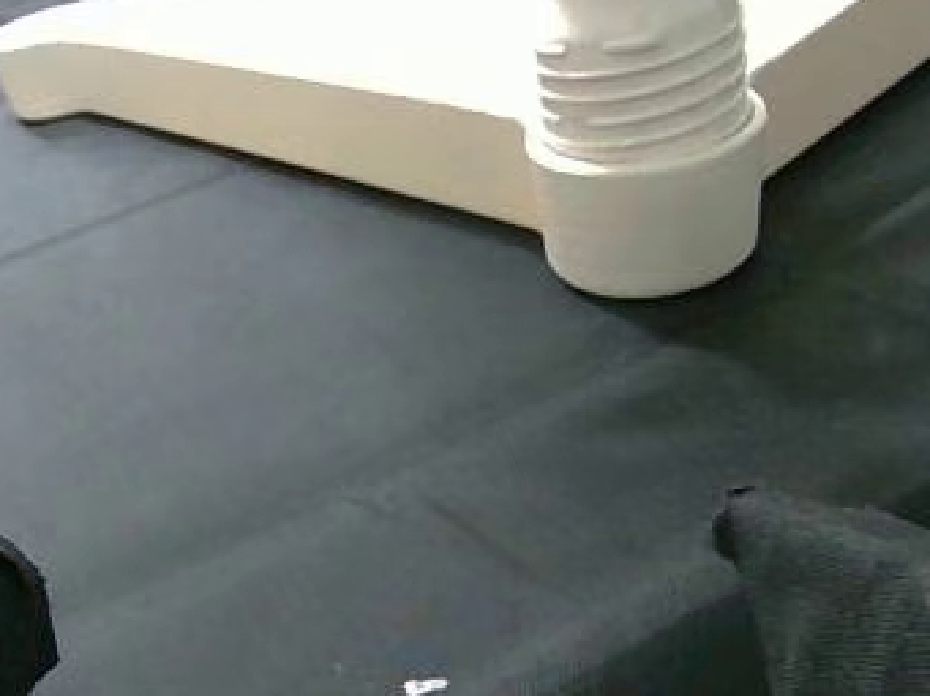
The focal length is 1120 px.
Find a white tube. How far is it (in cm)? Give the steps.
Position in the image: (642, 140)
Edges: (540, 43), (742, 41)
Span in the image = √((742 - 540)² + (43 - 41)²) = 202 px
Actual span ≈ 4.3 cm
Depth = focal length × actual span / span in the image = 1120 × 4.3 / 202 = 23.8 cm
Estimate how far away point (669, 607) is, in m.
0.182
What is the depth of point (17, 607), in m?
0.095
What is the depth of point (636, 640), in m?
0.178
